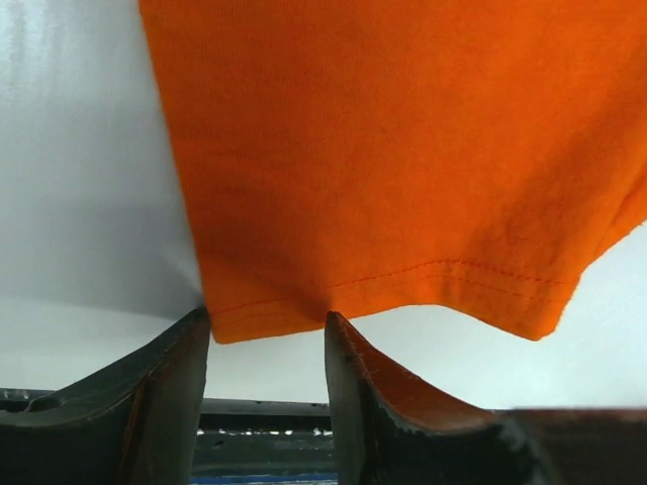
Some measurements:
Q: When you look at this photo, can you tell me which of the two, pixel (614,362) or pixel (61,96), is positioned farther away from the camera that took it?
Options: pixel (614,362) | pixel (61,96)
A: pixel (614,362)
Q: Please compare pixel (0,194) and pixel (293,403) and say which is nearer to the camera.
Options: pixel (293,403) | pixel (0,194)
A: pixel (0,194)
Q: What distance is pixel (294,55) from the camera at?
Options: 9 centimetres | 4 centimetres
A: 9 centimetres
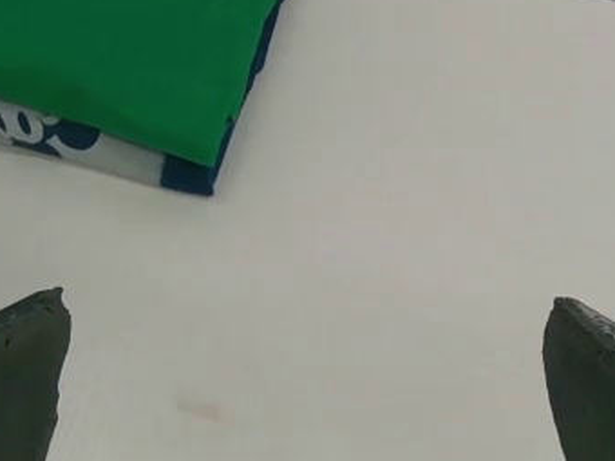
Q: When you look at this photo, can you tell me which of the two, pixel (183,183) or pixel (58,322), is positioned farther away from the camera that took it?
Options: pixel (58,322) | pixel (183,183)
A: pixel (183,183)
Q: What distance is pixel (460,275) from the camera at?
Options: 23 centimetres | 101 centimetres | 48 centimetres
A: 48 centimetres
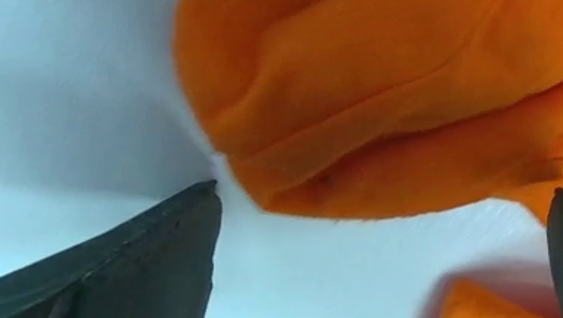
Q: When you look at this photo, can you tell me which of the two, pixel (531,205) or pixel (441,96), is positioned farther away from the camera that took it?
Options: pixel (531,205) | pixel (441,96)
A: pixel (531,205)
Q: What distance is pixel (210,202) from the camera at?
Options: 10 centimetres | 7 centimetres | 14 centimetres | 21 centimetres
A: 14 centimetres
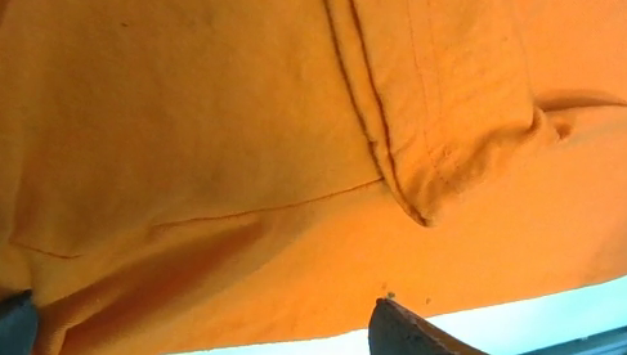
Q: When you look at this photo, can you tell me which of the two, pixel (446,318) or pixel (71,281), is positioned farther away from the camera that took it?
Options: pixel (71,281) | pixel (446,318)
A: pixel (446,318)
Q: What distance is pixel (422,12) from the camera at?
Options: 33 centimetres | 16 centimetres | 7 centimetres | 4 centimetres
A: 16 centimetres
